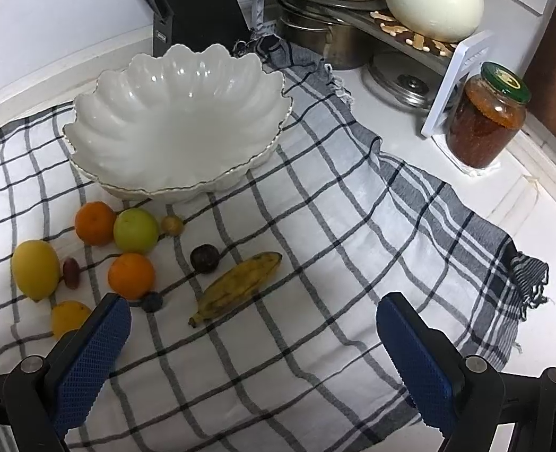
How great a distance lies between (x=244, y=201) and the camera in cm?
37.1

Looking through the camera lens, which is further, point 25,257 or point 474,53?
point 474,53

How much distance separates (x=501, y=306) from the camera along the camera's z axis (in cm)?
32.1

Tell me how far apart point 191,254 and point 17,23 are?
481mm

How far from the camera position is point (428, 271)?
13.24 inches

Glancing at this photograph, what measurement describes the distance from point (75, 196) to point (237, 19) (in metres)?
0.386

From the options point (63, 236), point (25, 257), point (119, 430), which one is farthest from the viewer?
point (63, 236)

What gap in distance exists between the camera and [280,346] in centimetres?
28.9

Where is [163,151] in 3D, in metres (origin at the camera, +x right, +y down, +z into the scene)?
(-0.147, -0.095, 0.397)

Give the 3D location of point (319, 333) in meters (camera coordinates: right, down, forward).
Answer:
(0.040, 0.103, 0.299)

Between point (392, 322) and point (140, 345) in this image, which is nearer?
point (392, 322)

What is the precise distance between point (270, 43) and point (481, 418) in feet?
1.873

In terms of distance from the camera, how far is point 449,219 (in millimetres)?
376

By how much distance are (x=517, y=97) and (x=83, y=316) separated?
555 millimetres

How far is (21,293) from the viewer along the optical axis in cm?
28.0

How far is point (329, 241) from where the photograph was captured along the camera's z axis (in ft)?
1.160

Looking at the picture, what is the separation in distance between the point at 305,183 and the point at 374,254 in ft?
0.390

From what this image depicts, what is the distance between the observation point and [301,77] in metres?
0.498

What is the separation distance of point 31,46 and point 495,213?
782 mm

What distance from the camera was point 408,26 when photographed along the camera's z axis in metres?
0.393

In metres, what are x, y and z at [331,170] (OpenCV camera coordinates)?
(0.068, -0.069, 0.400)

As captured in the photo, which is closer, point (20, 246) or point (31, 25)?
point (20, 246)

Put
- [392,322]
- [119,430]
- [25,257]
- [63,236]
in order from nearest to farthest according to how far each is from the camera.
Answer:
[392,322], [119,430], [25,257], [63,236]
